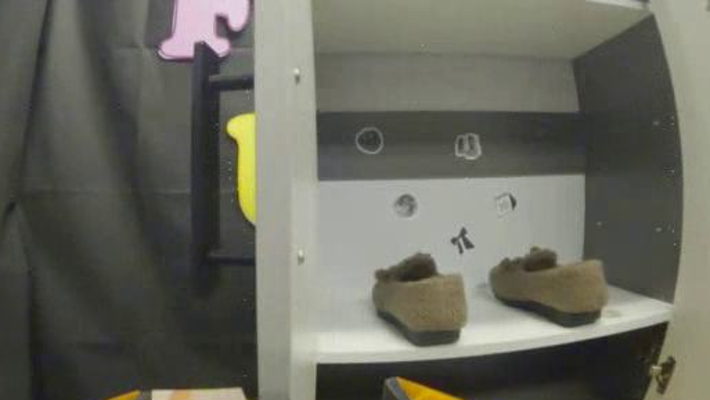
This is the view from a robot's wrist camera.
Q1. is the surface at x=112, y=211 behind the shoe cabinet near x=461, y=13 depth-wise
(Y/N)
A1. Y

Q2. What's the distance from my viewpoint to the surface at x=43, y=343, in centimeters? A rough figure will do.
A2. 98 centimeters.

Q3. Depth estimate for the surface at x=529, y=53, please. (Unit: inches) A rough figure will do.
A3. I'd say 29 inches.

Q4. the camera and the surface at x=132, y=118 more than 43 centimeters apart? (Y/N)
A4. Y

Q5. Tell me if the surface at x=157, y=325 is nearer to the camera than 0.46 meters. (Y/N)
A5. N

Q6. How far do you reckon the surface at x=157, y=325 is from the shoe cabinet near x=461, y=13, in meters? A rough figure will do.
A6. Looks like 1.08 meters.

